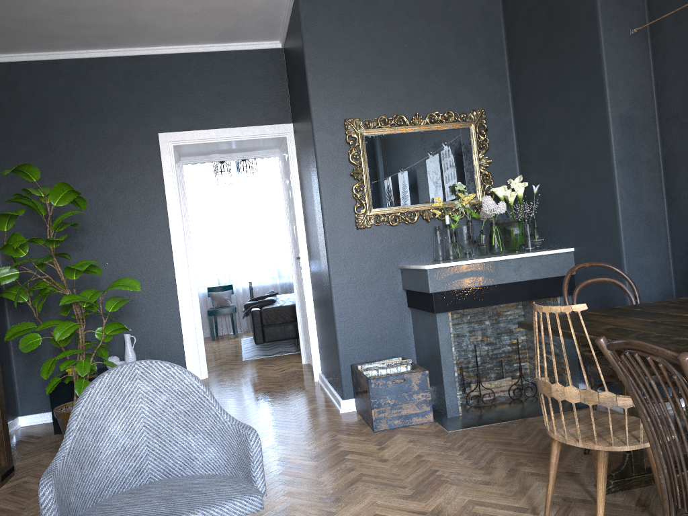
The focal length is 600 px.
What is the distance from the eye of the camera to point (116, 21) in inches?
174

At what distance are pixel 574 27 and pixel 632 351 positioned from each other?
2.72 m

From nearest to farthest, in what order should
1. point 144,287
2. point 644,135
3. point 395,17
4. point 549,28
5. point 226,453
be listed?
1. point 226,453
2. point 644,135
3. point 549,28
4. point 395,17
5. point 144,287

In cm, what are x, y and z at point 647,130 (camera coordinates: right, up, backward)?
(171, 78, -336)

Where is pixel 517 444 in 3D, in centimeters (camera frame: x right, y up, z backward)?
(91, -93, -314)

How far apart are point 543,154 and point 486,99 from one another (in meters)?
0.63

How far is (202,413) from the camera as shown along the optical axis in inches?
80.8

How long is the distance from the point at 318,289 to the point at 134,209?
1709 millimetres

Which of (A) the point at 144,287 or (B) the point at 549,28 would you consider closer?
(B) the point at 549,28

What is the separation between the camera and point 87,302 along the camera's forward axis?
3918 mm

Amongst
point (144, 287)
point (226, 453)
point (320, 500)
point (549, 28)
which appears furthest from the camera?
point (144, 287)

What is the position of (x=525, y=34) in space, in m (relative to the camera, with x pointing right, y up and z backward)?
(1.24, 1.60, -4.10)

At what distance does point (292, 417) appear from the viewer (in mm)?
4167

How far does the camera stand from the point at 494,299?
3.75 metres

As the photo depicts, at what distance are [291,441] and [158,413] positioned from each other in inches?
66.9

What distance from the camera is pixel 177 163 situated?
593 cm

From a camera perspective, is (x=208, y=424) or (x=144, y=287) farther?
(x=144, y=287)

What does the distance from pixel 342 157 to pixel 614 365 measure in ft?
9.45

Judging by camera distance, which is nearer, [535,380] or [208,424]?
[208,424]

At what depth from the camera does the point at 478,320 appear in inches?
169

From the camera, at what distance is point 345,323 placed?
4.17 m

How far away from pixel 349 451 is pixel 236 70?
3.41 meters

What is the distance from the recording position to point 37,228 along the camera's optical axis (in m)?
4.87
